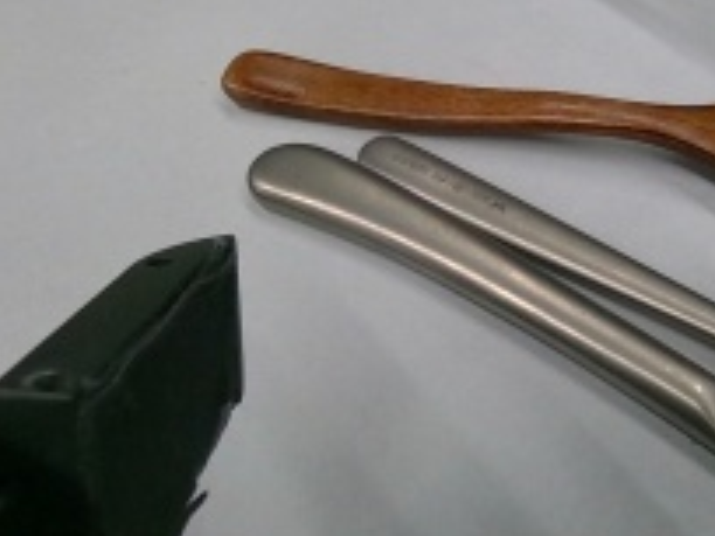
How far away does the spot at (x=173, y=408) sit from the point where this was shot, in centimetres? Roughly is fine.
8 cm.
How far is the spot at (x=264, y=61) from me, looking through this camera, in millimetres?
189 mm.
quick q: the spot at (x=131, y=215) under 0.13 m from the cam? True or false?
False.
